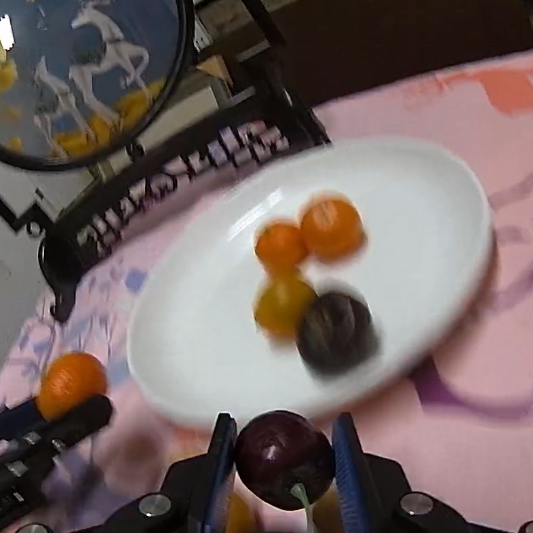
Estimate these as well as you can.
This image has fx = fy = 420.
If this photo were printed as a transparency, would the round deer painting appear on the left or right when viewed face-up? left
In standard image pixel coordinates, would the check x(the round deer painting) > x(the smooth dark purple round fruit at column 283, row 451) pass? no
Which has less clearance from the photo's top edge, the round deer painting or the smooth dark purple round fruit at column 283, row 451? the round deer painting
